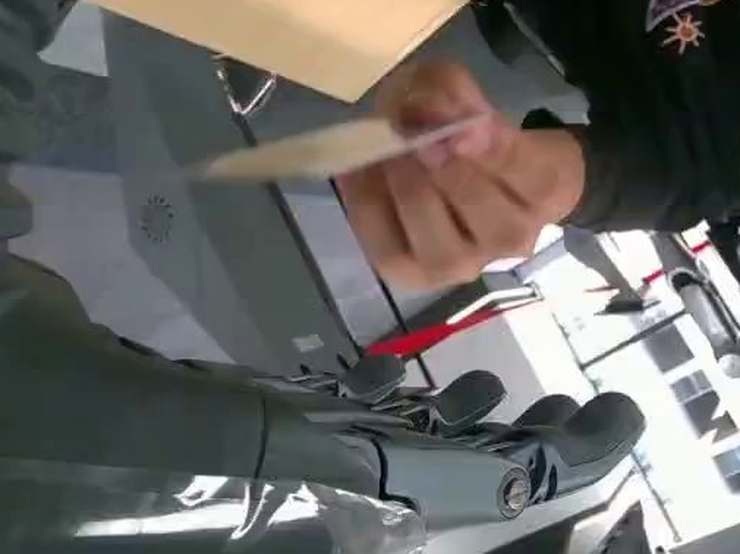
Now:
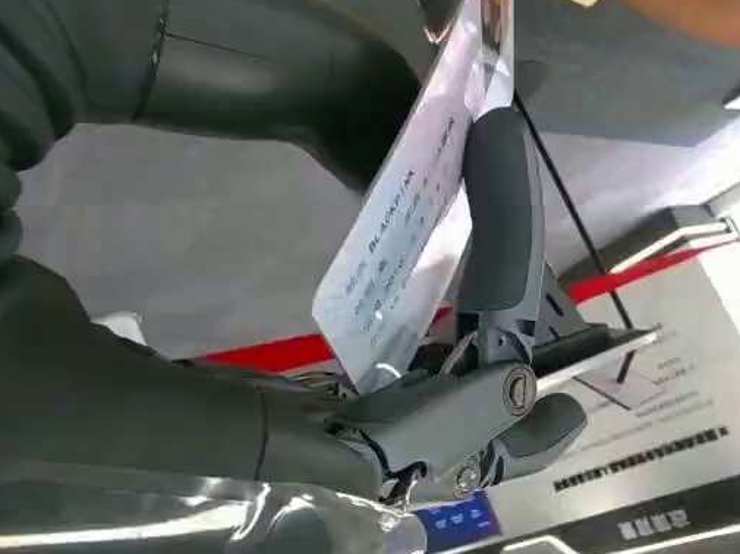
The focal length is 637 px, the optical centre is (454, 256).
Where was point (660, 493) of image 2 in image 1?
[478, 552]
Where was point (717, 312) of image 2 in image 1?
[525, 371]
